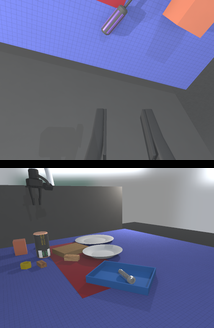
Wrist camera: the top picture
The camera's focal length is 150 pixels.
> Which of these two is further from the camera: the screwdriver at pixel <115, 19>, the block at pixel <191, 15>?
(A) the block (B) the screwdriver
(B) the screwdriver
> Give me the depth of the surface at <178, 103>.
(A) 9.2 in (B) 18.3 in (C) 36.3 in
(B) 18.3 in
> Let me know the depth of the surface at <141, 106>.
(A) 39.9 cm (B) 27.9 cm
(A) 39.9 cm
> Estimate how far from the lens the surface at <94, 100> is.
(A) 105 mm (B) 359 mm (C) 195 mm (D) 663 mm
(B) 359 mm
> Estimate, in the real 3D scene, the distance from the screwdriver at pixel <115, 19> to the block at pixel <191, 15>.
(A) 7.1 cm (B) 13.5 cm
(B) 13.5 cm
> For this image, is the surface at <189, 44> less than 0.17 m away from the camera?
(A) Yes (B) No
(B) No
